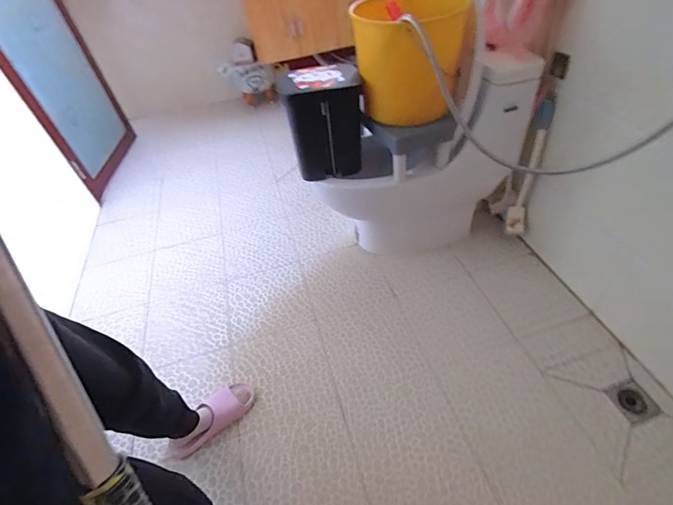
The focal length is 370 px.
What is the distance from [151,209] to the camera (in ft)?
6.37

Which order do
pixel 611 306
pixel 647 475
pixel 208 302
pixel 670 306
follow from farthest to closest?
pixel 208 302 → pixel 611 306 → pixel 670 306 → pixel 647 475

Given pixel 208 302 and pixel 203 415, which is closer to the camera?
pixel 203 415

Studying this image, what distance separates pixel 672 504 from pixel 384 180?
43.30 inches

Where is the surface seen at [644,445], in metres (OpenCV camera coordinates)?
(0.824, 0.514, 0.963)

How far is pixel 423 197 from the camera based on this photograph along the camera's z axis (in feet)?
4.26

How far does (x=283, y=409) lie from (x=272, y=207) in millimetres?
1008

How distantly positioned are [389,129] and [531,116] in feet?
1.51

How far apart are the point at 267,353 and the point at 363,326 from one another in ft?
1.12

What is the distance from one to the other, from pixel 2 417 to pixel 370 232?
1.25m

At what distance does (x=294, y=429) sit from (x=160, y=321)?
68.7cm

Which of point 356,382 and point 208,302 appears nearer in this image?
point 356,382

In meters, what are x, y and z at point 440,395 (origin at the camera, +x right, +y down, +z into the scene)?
(0.313, 0.427, 1.098)

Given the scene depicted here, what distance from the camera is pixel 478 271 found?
138.4 centimetres

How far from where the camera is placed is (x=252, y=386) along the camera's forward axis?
3.859 ft

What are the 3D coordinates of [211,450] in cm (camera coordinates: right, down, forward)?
(-36.0, 57.0, 108.4)

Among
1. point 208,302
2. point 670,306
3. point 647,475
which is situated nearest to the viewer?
point 647,475

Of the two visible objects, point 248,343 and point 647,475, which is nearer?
point 647,475

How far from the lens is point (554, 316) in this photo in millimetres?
1233

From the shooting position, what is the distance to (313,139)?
114.7cm

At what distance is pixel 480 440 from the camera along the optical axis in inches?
39.67

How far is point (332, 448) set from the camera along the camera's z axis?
1.04 meters

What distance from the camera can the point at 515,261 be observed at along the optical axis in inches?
55.49
